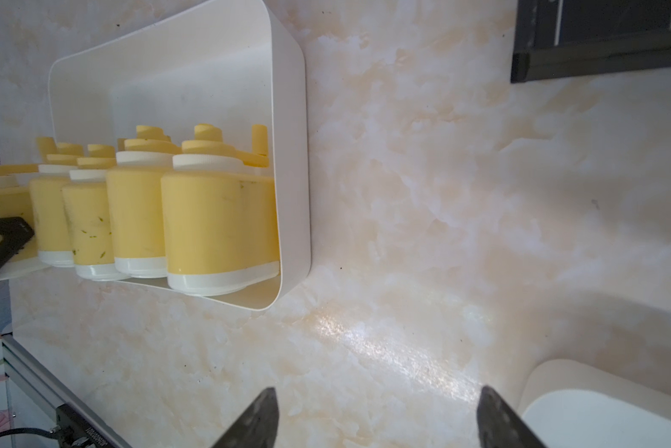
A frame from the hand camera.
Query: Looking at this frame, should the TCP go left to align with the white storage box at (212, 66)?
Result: yes
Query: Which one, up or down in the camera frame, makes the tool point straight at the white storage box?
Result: To face the white storage box head-on, the arm should shift in its camera frame up.
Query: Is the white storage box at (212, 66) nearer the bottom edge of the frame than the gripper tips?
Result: No.
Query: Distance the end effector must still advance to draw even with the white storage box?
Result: Along the tool axis, the white storage box sits beyond the tool tip by 8.4 in.
